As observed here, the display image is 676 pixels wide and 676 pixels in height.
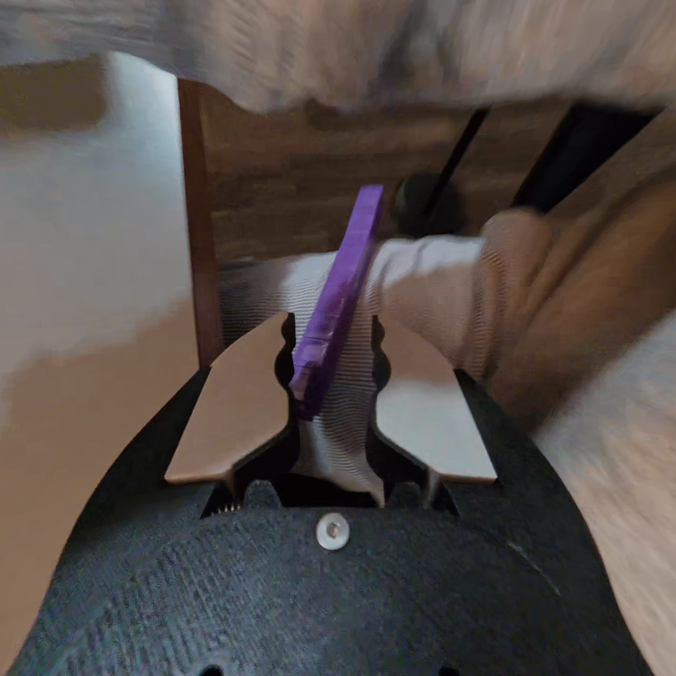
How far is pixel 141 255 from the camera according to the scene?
0.122 m

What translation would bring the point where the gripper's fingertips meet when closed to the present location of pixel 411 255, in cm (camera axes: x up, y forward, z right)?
(5.5, 8.0, 5.9)

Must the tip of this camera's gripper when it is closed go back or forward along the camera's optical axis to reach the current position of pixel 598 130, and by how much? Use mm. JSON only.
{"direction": "forward", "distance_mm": 38}

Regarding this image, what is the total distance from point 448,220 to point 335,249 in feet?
1.202

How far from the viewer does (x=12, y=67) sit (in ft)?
0.440

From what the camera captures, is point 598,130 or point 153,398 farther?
point 598,130

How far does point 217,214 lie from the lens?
88.1 centimetres

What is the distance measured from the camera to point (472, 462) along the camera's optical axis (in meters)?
0.065

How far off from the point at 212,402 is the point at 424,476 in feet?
0.193

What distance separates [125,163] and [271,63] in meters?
0.098

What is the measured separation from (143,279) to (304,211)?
0.866 metres

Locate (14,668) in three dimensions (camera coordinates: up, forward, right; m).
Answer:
(-0.046, 0.040, -0.045)

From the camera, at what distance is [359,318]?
20.4 centimetres

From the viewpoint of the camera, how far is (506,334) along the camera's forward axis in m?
0.170

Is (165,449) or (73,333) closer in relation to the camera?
(165,449)

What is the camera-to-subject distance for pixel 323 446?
20.4cm

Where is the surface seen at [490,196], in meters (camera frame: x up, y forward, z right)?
(0.469, 0.942, 0.507)

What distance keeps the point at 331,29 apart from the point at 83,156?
0.425ft

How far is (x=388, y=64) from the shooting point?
0.083m

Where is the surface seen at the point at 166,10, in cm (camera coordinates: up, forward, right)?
(7.0, 6.0, -3.7)

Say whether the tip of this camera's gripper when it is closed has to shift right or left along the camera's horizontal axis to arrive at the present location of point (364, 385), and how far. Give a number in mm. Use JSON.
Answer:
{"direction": "right", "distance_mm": 20}

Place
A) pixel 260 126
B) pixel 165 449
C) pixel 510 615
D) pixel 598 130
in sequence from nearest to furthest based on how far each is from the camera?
pixel 510 615 < pixel 165 449 < pixel 598 130 < pixel 260 126

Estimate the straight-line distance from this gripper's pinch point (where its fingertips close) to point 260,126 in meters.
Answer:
1.098

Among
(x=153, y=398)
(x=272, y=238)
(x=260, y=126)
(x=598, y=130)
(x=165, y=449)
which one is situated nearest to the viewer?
(x=165, y=449)

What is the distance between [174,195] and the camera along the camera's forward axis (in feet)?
0.416

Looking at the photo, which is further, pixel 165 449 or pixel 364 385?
pixel 364 385
